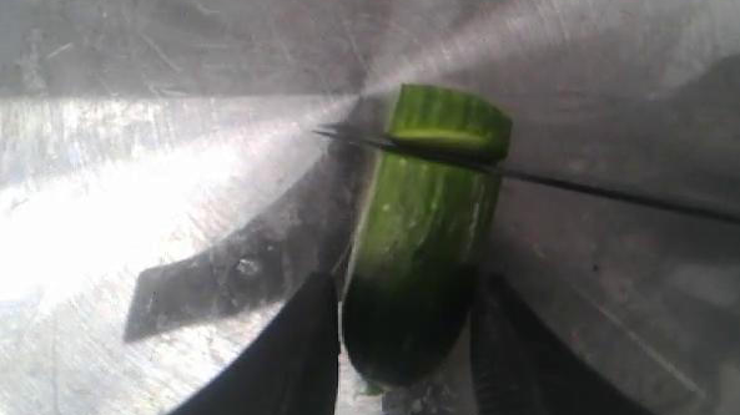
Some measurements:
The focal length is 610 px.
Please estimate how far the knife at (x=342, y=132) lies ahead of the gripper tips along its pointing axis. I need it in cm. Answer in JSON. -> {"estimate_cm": 2.3}
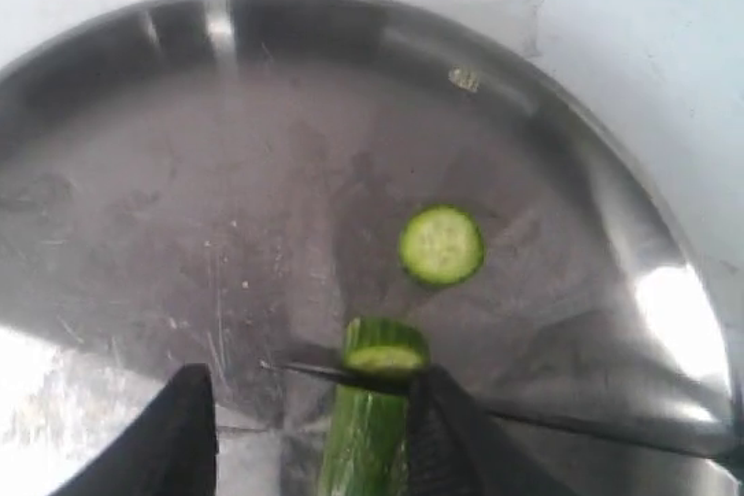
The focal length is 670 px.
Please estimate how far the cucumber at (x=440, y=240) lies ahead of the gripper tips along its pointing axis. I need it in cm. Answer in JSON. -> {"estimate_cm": 8.6}
